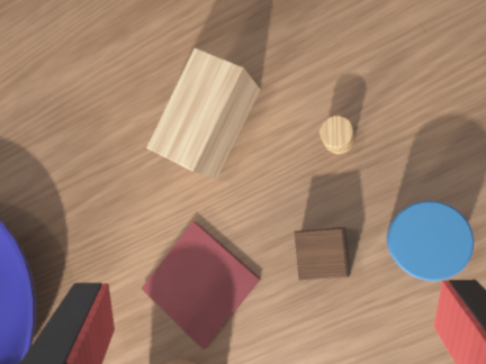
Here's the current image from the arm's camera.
Estimate how far from the lens the tile at (x=199, y=284) is. Use cm. -> 29.3 cm.
Tell me how far into the scene the spot at pixel (x=233, y=225) sits, measured from the camera. Use cm. -> About 29.7 cm.
Give me the depth of the cylinder at (x=338, y=134). Use cm. -> 26.3 cm, roughly.
I'd like the distance from the camera to the spot at pixel (x=79, y=75). Use cm. -> That's 34.3 cm.
The block at (x=322, y=253) — depth, in cm? -> 25.3 cm.
